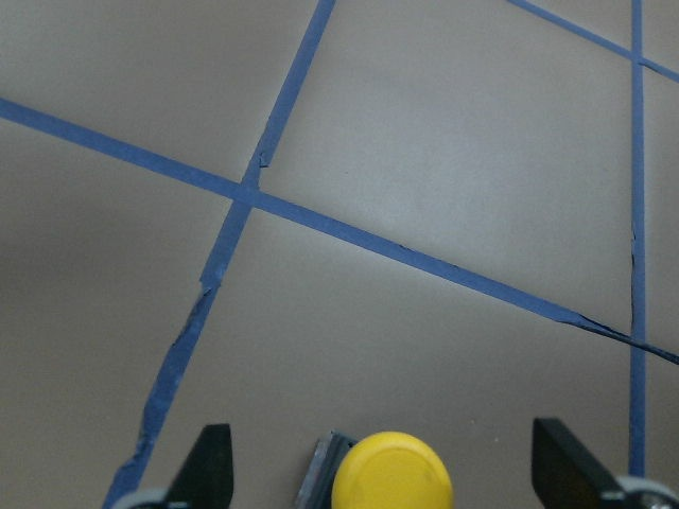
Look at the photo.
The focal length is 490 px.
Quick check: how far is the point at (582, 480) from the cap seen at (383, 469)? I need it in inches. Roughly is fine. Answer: ~2 inches
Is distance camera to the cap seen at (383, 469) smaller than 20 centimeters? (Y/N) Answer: Y
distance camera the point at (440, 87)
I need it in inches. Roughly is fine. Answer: ~13 inches
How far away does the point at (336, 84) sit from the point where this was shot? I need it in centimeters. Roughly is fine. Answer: ~30 centimeters
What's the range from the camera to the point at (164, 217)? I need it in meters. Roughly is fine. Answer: ~0.24 meters
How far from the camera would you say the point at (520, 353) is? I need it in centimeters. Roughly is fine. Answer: ~27 centimeters
